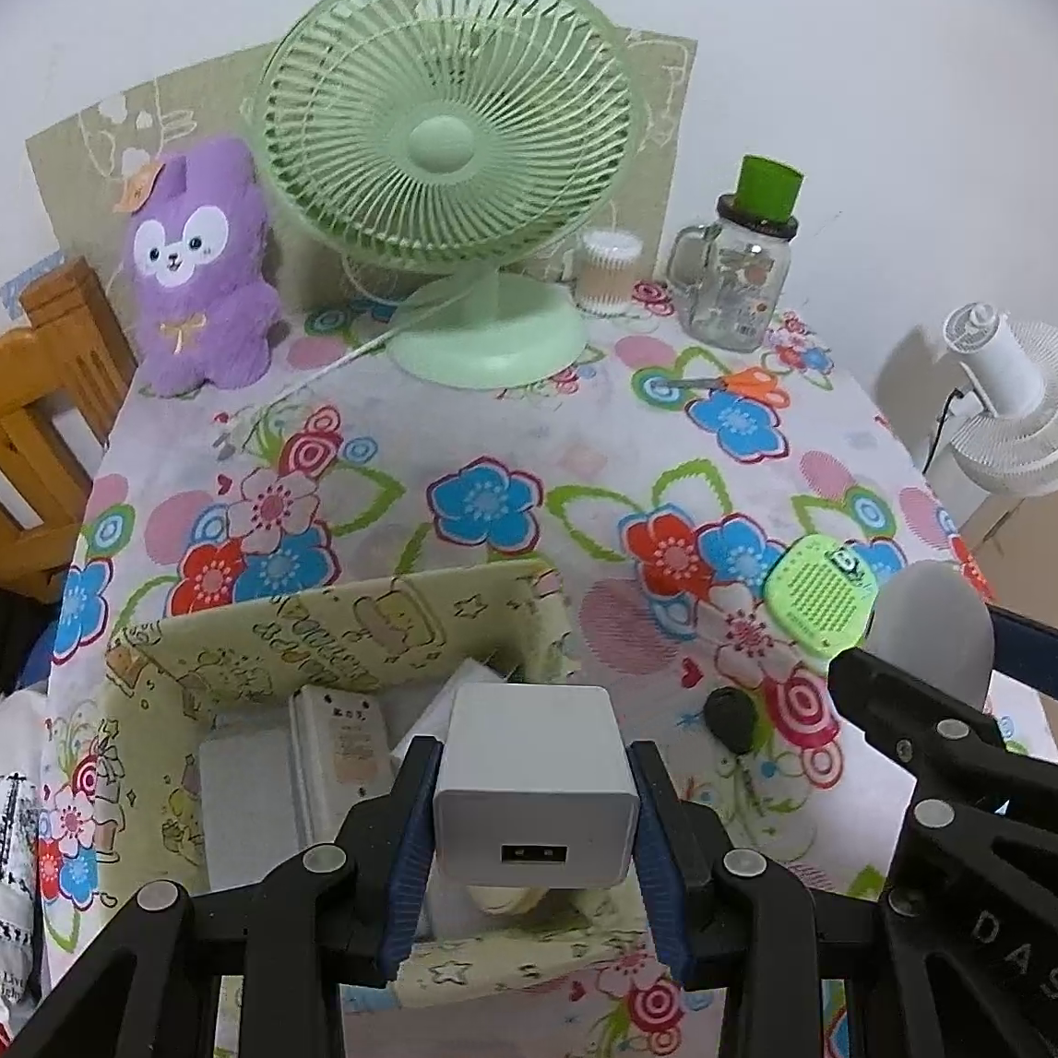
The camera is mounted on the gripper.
> Nearer to camera: the green cup at column 768, row 190, or the cotton-swab tub at column 609, row 270?
green cup
> Order the white USB charger block at column 534, row 782 and the green desk fan at column 449, row 165 by distance to the camera: which is closest?
white USB charger block
> Out of the open yellow patterned box at column 337, row 627 and the purple plush at column 199, row 267, which one is the farther away?
purple plush
> Depth reading at the black key at column 729, row 718, in inches? A rough figure will do. Digits only.
12
